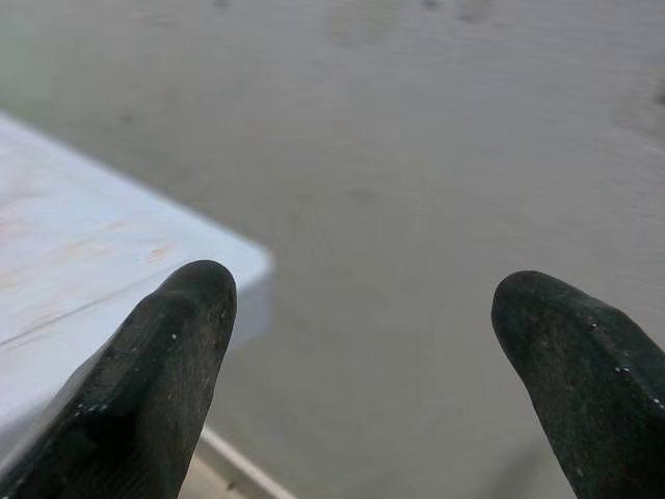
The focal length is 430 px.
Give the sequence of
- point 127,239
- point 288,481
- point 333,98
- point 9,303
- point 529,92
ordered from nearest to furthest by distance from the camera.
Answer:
point 9,303 < point 127,239 < point 529,92 < point 333,98 < point 288,481

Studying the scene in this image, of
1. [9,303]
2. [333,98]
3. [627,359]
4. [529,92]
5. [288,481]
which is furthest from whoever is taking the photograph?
[288,481]

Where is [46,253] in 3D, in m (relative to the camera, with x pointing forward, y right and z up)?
(0.226, -0.156, -0.002)

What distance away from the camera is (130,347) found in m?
0.063

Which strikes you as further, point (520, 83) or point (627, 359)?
point (520, 83)

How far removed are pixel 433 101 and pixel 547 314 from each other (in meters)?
0.308

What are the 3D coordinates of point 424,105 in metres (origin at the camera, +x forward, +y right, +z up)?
(0.361, 0.075, 0.122)

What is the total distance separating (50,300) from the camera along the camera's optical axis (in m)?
0.196

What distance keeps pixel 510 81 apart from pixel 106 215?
30.1cm

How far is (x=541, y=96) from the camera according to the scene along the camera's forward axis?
312 millimetres

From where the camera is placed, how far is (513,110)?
32.6 centimetres

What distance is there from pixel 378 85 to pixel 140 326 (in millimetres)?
352

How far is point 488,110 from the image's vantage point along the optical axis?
1.100 feet

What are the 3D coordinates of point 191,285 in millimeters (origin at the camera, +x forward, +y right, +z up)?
(85, -29, -7)

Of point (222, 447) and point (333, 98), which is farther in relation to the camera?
point (222, 447)

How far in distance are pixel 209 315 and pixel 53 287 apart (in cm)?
16.6

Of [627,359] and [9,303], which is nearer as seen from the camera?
[627,359]

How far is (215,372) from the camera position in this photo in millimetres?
93

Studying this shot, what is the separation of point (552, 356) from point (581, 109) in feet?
0.947

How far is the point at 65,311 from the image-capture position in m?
0.190

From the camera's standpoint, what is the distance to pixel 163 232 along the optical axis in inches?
10.13

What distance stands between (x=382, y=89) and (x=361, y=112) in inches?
1.19

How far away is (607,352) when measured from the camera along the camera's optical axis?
6.6cm
